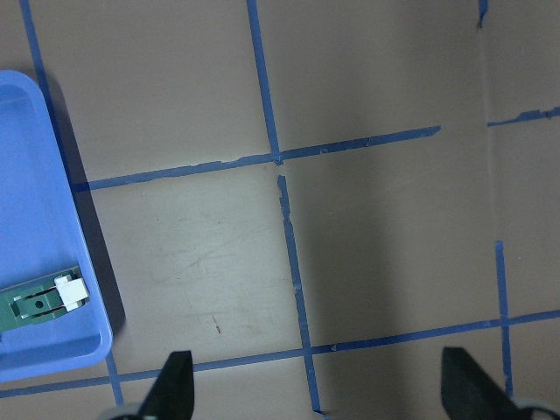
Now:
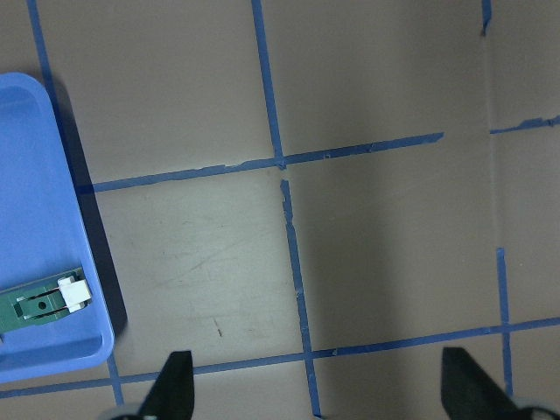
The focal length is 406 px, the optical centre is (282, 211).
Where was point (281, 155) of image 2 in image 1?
[277, 150]
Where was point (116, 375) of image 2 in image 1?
[115, 374]
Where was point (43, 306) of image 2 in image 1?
[40, 305]
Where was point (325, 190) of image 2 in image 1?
[323, 185]
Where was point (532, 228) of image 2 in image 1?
[530, 221]
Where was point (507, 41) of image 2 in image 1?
[503, 33]
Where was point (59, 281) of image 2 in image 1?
[56, 280]
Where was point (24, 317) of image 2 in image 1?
[21, 316]
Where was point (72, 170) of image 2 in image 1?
[67, 168]
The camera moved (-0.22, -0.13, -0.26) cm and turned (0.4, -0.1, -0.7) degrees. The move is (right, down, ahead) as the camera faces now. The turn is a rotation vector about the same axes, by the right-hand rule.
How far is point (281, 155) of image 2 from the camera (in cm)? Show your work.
Match in image 1: (277, 150)
Lens distortion: small
Without the rotation = (277, 150) rotated by (-0.4, 0.1, 0.7) degrees = (278, 153)
Disparity in x = 278 − 281 = -3 px, too small to triangulate
Estimated depth ≈ 45.9 cm
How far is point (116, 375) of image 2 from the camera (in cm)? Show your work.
Match in image 1: (115, 374)
Lens distortion: small
Without the rotation = (115, 374) rotated by (-0.4, 0.1, 0.7) degrees = (113, 375)
Disparity in x = 113 − 116 = -3 px, too small to triangulate
Estimated depth ≈ 50.1 cm
